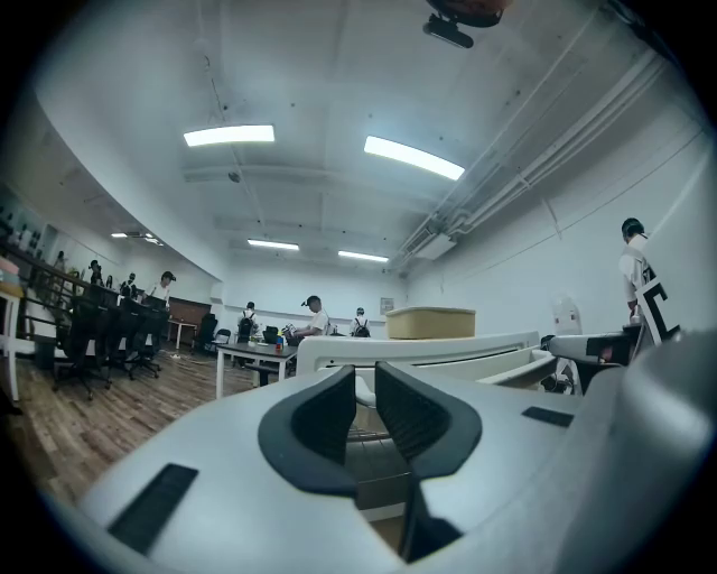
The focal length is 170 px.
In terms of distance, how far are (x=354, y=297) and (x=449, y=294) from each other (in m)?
2.459

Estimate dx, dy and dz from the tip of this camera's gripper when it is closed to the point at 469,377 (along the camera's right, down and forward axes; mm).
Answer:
(117, 54, 48)

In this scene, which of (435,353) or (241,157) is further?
(241,157)

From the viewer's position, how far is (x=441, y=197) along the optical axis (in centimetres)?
270.0

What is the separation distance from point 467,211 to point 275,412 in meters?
3.266

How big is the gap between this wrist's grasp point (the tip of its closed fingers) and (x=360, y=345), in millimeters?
57

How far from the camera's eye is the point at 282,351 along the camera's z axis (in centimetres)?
184.8

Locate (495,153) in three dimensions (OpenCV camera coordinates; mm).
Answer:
(1899, -1830, 1619)

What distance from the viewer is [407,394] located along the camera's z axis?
0.074 m

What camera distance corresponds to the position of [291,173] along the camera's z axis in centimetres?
232.7

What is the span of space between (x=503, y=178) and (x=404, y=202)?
1.650 meters

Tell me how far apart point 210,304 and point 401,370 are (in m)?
5.647

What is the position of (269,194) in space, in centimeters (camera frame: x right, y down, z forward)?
(-172.7, -169.0, 276.7)

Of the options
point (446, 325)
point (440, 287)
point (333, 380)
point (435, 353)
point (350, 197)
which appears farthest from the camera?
point (440, 287)

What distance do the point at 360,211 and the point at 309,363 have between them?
3433 mm

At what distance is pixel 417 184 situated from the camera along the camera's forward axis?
253.5 centimetres

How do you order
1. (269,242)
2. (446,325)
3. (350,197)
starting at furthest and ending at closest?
1. (269,242)
2. (350,197)
3. (446,325)

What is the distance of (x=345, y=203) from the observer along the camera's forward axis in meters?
3.053

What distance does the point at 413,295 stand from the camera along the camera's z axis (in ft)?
15.625

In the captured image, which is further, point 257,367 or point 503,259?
point 503,259

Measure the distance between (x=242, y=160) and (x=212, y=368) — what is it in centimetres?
383.3

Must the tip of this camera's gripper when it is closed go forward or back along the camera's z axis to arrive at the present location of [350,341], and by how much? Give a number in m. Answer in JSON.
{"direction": "forward", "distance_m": 0.056}

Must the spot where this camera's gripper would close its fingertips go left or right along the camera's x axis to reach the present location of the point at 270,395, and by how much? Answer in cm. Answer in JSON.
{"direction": "left", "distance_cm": 4.7}

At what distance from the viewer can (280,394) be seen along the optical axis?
0.203 ft

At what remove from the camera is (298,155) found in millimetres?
2167

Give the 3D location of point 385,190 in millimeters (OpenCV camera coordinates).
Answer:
(433, -1576, 2621)

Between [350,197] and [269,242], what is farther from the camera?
[269,242]
